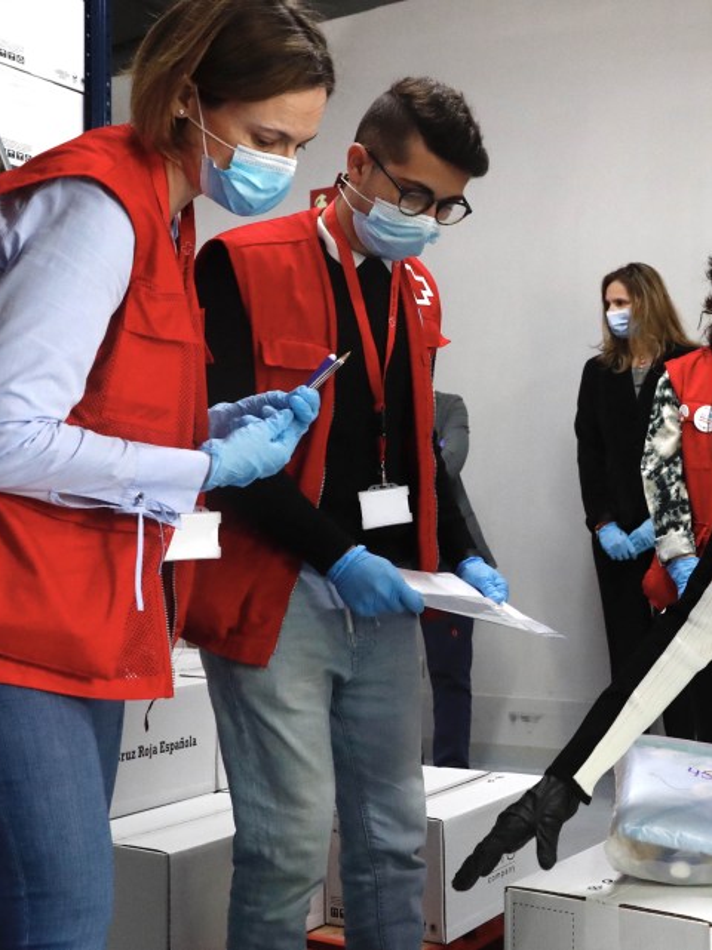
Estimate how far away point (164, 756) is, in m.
2.275
